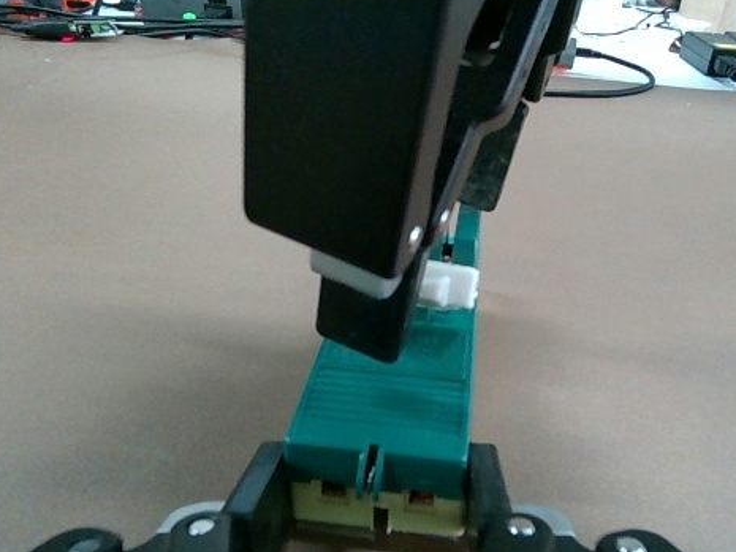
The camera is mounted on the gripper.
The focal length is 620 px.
Length of the straight line joining point (559, 351) and the load switch at (393, 394)? In inches, please.
About 3.4 in
distance camera point (315, 541)
In inches, please.
About 6.0 in
How far are point (211, 81) and point (322, 255) from each other? In inches, please.
About 17.7 in
For this image, determine the depth of the load switch at (393, 394). In inches, please.
About 6.1 in
How far from the camera would you say point (350, 253) is? In inches, please.
About 4.3 in
Estimate depth: point (208, 516). In inches, please.
About 4.8 in
Is point (211, 81) farther from the camera than point (322, 255), or is it the other way around?
Point (211, 81)
Tell me the distance between point (46, 396) and point (208, 516). In inches, please.
About 4.1 in
